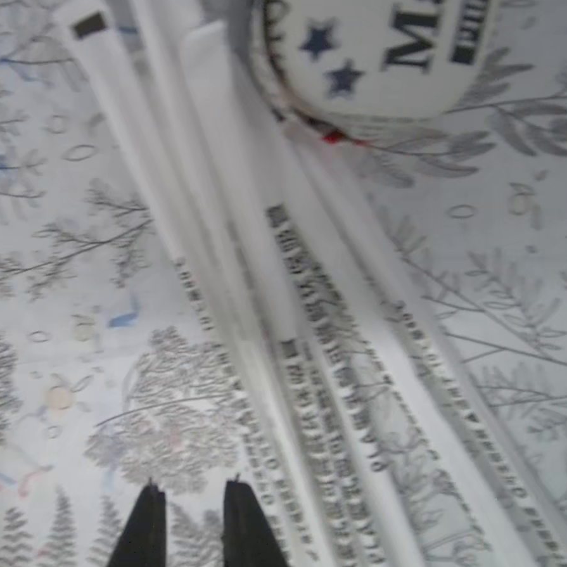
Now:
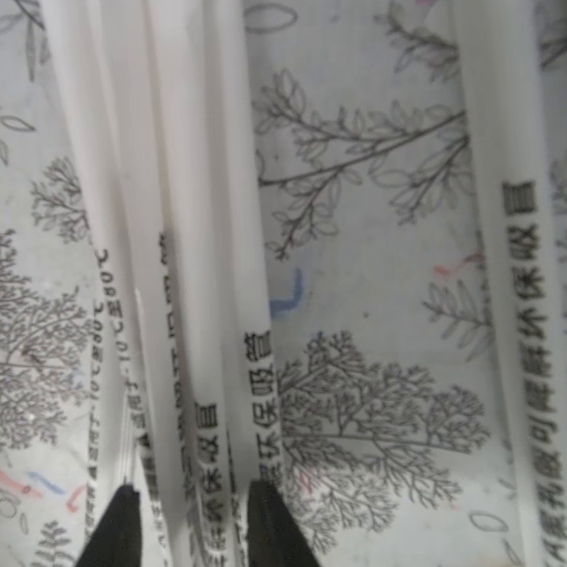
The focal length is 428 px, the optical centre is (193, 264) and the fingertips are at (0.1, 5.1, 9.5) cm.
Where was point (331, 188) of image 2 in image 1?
[139, 239]
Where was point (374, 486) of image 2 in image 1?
[218, 432]
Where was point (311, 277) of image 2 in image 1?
[142, 295]
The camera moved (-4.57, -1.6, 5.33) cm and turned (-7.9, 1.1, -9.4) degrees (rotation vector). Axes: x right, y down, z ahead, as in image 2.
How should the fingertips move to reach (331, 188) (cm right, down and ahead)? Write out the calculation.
Match in image 1: (139, 239)
Lens distortion: small
With the camera's turn undone = (139, 239) rotated by (7.9, -1.1, 9.4) degrees = (139, 170)
Shift in x = 139 - 331 = -192 px
Pixels from centre = 139 - 193 = -54 px
Depth = (focal length * move right - pixels from centre * move ahead) / shift = (428 * (-4.57) - (-54) * 5.33) / (-192) = (-1955.96 - (-287.82)) / (-192) = -1668.14 / (-192) = 8.7 cm
Right of the camera = (x - centre x) * depth / focal length = (331 - 193) * 8.7 / 428 = 2.8 cm
Down from the camera = (y - centre y) * depth / focal length = (188 - 264) * 8.7 / 428 = -1.5 cm
From the fingertips = (right, down, depth) - fingertips = (2.8, -1.5, 8.7) - (0.1, 5.1, 9.5) = (2.7, -6.6, -0.8) cm
Between the fingers? no
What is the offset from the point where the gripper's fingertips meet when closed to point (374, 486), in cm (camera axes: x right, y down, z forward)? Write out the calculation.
Match in image 1: (218, 432)
Lens distortion: small
With the camera's turn undone = (218, 432) rotated by (7.9, -1.1, 9.4) degrees = (187, 368)
Shift in x = 187 - 374 = -187 px
Pixels from centre = 187 - 193 = -6 px
Depth = (focal length * move right - pixels from centre * move ahead) / shift = (428 * (-4.57) - (-6) * 5.33) / (-187) = (-1955.96 - (-31.98)) / (-187) = -1923.98 / (-187) = 10.3 cm
Right of the camera: about 4.4 cm
Down from the camera: about 5.0 cm
From the fingertips = (right, down, depth) - fingertips = (4.4, 5.0, 10.3) - (0.1, 5.1, 9.5) = (4.3, -0.1, 0.8) cm
Between the fingers? maybe
